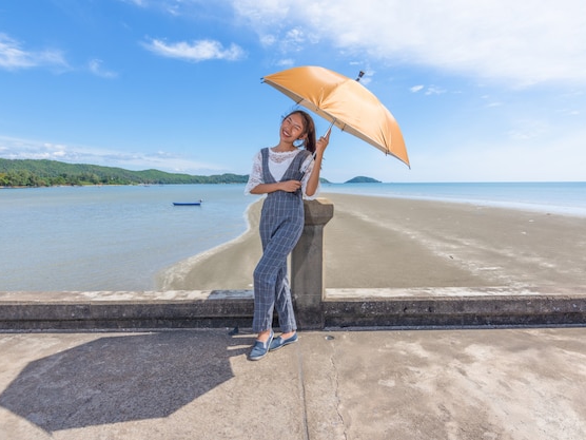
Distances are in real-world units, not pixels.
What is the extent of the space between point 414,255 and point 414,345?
25.6 ft

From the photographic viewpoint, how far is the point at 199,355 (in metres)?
2.81

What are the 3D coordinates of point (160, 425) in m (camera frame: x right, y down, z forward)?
(-0.79, 1.22, 2.01)

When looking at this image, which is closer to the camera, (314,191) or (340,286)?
(314,191)

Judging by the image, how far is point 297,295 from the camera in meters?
3.30

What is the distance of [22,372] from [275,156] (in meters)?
2.56

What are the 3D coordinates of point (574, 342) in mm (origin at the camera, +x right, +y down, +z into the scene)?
(2489, 1080, 3073)

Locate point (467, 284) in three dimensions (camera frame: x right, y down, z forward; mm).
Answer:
(3845, 1418, 7622)

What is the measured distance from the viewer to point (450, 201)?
125 feet

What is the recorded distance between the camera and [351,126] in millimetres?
2512

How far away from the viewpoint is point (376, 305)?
3.34 meters

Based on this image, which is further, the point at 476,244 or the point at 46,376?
the point at 476,244

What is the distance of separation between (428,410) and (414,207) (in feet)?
91.5

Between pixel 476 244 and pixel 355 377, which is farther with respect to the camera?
pixel 476 244

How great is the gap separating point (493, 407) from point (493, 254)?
9688 mm

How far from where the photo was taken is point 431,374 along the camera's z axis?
258 centimetres

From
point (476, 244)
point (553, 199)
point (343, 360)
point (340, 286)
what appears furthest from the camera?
point (553, 199)

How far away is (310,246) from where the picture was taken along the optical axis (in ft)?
10.6

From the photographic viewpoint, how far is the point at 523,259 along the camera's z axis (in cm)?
1002

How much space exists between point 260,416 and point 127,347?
1.47 meters

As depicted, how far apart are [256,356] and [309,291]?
2.65 feet

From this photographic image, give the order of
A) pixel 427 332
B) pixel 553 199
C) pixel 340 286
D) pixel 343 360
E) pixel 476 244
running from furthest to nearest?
1. pixel 553 199
2. pixel 476 244
3. pixel 340 286
4. pixel 427 332
5. pixel 343 360

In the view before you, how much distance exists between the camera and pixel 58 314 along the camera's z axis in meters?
3.19
